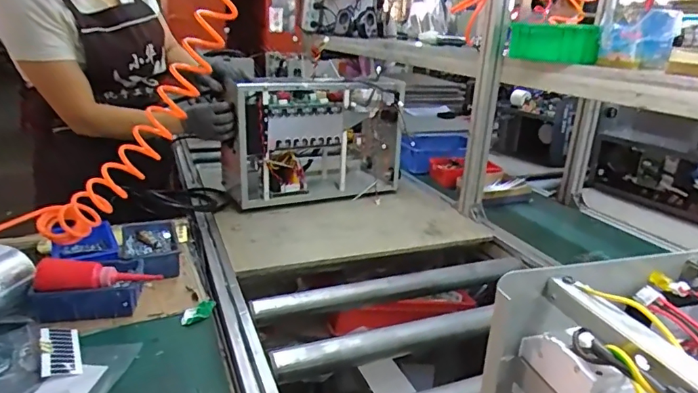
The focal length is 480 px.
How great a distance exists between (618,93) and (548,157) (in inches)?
39.40

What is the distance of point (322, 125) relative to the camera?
128.4cm

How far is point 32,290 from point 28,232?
0.33 metres

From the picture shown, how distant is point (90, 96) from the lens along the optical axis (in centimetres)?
109.2

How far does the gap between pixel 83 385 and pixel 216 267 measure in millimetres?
335

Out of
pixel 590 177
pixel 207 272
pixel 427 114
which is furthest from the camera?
pixel 427 114

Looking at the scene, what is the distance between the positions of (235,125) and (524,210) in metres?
0.84

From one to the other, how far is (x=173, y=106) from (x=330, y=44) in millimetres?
1442

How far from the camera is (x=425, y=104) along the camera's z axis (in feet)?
9.12

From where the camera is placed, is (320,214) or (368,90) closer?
(320,214)

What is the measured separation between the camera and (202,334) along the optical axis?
2.338 feet

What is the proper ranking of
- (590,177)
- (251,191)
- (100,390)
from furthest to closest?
(590,177) → (251,191) → (100,390)

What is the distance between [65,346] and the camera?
2.168ft

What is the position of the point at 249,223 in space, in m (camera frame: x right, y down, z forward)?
(-0.239, 0.066, 1.153)

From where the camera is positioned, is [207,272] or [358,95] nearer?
[207,272]

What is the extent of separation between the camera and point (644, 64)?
0.91 meters

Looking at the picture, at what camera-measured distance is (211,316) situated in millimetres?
754

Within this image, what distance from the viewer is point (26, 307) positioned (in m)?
0.72

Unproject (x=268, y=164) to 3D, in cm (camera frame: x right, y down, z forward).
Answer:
(-21.0, -8.4, 126.0)

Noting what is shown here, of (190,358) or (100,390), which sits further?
(190,358)

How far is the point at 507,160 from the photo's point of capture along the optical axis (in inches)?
71.96

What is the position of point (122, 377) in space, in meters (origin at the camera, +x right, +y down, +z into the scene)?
(-0.291, 0.232, 0.621)

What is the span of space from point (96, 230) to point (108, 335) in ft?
0.81
